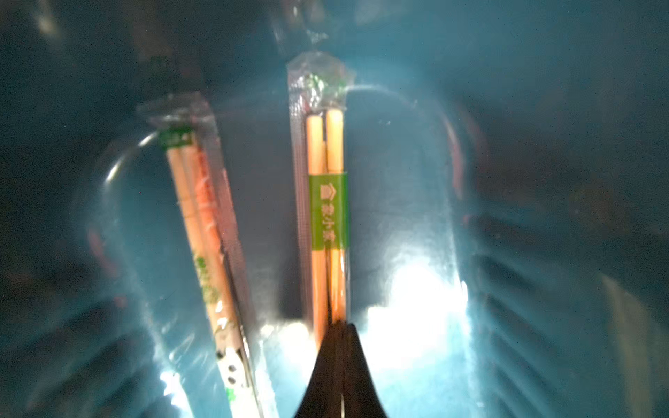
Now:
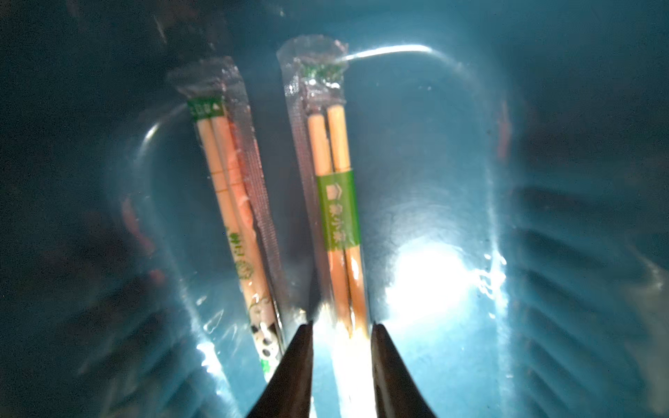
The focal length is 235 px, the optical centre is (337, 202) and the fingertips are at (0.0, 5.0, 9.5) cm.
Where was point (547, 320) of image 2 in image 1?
[507, 346]
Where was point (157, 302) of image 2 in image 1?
[119, 328]
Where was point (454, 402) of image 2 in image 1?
out of view
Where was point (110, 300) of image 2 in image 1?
[67, 327]
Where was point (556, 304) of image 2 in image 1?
[513, 331]
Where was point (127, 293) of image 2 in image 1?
[87, 319]
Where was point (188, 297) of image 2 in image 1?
[153, 323]
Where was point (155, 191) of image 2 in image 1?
[123, 216]
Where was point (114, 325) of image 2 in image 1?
[71, 352]
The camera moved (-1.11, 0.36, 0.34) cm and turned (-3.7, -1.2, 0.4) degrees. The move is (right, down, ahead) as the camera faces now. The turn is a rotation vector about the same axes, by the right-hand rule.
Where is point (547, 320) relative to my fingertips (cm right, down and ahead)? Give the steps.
Same point in image 1: (507, 346)
Lens distortion: small
Corrected for the turn = (507, 346) rotated by (3.7, 1.2, -0.4) degrees = (509, 327)
Shift in x = 509 - 547 = -38 px
Pixels from centre = 509 - 337 = 172 px
Depth = (focal length × move right - pixels from centre × move ahead) / shift = (235 × (-1.11) - 172 × 0.34) / (-38) = (-260.85 - 58.48) / (-38) = -319.33 / (-38) = 8.4 cm
Right of the camera ≈ 7.6 cm
Down from the camera ≈ 4.0 cm
From the fingertips = (right, down, depth) - fingertips = (7.6, 4.0, 8.4) - (0.0, 5.0, 9.5) = (7.6, -1.0, -1.1) cm
Between the fingers? no
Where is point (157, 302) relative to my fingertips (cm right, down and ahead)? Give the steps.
Same point in image 1: (119, 328)
Lens distortion: small
Corrected for the turn = (119, 328) rotated by (3.7, 1.2, -0.4) degrees = (135, 308)
Shift in x = 135 - 157 = -22 px
Pixels from centre = 135 - 337 = -202 px
Depth = (focal length × move right - pixels from centre × move ahead) / shift = (235 × (-1.11) - (-202) × 0.34) / (-22) = (-260.85 - (-68.68)) / (-22) = -192.17 / (-22) = 8.7 cm
Right of the camera ≈ -6.7 cm
Down from the camera ≈ 3.5 cm
From the fingertips = (right, down, depth) - fingertips = (-6.7, 3.5, 8.7) - (0.0, 5.0, 9.5) = (-6.7, -1.5, -0.8) cm
Between the fingers? no
